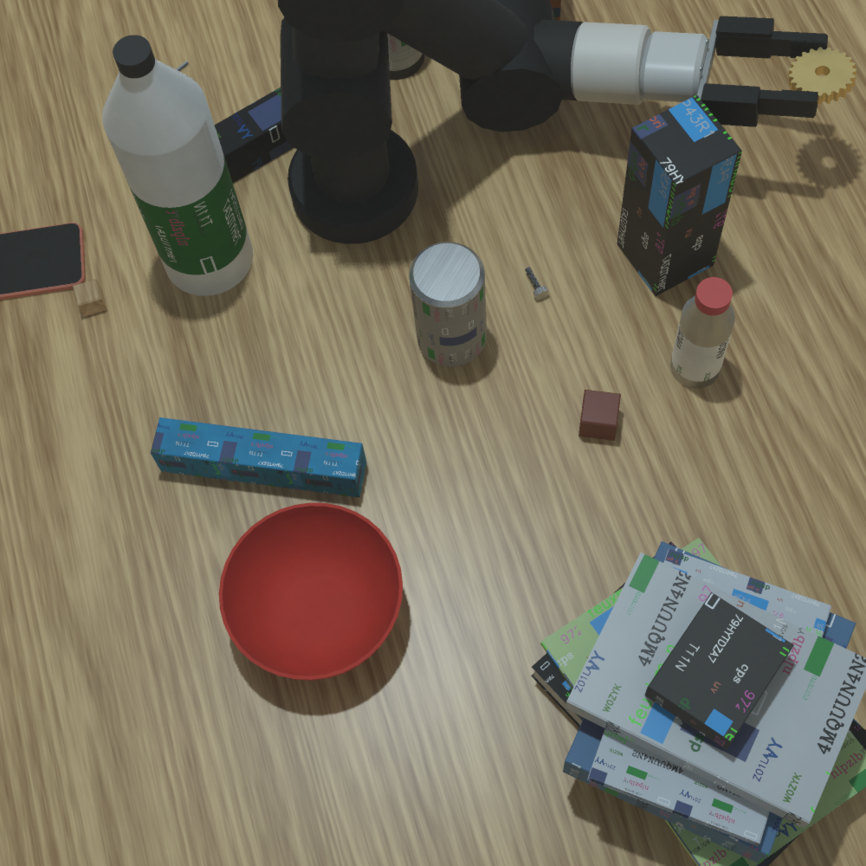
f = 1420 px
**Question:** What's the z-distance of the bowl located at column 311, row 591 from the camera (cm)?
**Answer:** 124.9 cm.

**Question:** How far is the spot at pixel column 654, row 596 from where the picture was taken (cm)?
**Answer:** 111.0 cm.

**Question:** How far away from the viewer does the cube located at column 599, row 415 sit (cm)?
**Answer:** 127.2 cm.

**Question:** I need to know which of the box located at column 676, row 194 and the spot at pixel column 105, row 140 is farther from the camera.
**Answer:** The spot at pixel column 105, row 140.

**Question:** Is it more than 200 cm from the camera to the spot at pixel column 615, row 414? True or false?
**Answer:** False.

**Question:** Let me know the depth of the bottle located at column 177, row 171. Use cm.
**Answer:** 119.5 cm.

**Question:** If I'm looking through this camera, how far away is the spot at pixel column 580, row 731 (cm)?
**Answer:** 110.6 cm.

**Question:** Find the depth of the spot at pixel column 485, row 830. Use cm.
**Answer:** 116.2 cm.

